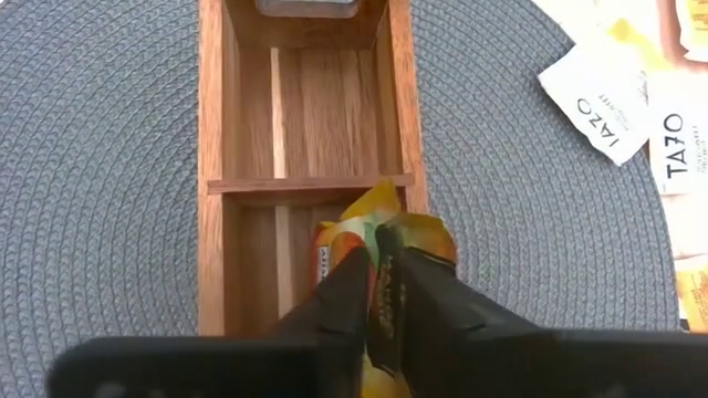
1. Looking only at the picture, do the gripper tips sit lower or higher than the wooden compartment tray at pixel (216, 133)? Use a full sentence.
The gripper tips are lower in the picture.
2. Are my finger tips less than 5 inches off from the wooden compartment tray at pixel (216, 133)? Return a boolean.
True
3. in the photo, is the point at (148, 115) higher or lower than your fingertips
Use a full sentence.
In the photo, the point at (148, 115) appears higher than the fingertips.
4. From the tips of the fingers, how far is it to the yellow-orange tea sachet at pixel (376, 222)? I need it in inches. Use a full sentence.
Right now, the yellow-orange tea sachet at pixel (376, 222) is 0.5 inches from the gripper tips.
